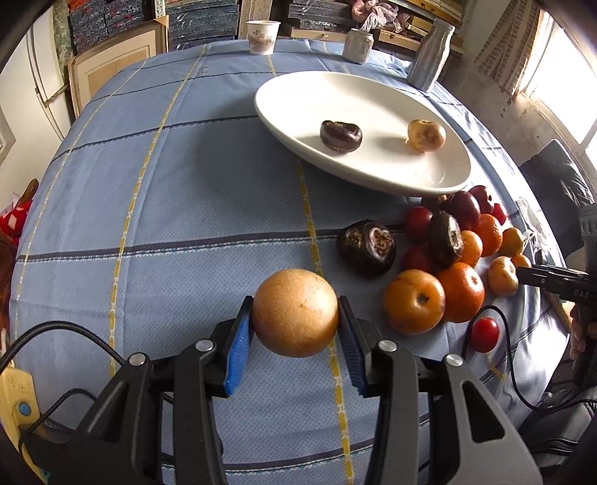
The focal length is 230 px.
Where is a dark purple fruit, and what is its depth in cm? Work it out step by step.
Location: (365, 244)
Opposite edges: (355, 223), (381, 275)
Span in the image = √((381 - 355)² + (275 - 223)²) = 58 px
True span ≈ 4.1 cm
Depth = focal length × true span / span in the image = 230 × 4.1 / 58 = 16.3 cm
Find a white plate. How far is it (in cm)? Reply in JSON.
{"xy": [293, 103], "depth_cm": 23.9}
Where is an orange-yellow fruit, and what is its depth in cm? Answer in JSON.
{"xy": [413, 299], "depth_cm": 12.6}
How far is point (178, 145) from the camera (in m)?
0.206
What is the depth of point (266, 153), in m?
0.210
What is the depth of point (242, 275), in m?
0.154
